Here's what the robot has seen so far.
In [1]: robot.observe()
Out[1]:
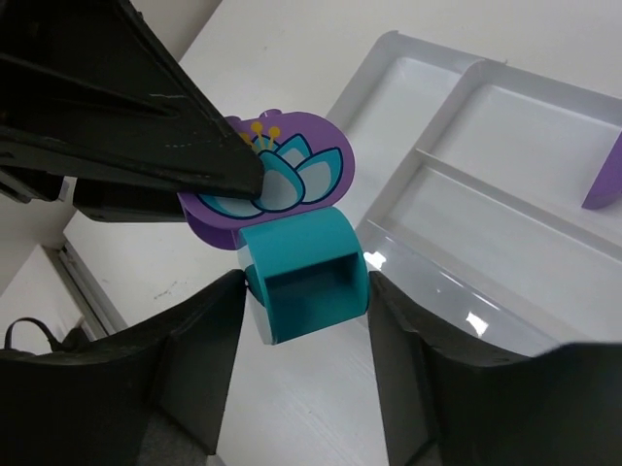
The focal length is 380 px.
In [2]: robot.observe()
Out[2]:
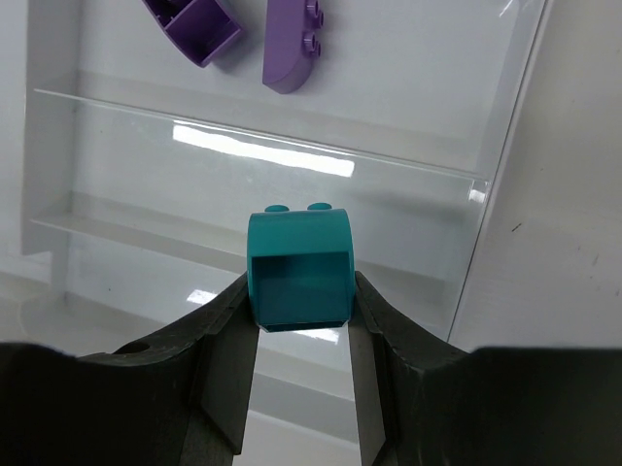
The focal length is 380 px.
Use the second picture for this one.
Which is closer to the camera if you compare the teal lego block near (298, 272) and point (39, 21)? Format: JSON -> {"result": "teal lego block near (298, 272)"}
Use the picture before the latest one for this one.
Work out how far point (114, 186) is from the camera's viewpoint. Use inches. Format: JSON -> {"result_in": 6.1}
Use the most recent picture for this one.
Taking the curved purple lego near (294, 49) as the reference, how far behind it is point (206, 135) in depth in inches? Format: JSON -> {"result_in": 1.9}
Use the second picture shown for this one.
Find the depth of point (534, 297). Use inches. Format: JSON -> {"result_in": 8.8}
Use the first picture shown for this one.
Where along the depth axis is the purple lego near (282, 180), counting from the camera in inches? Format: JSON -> {"result_in": 5.1}
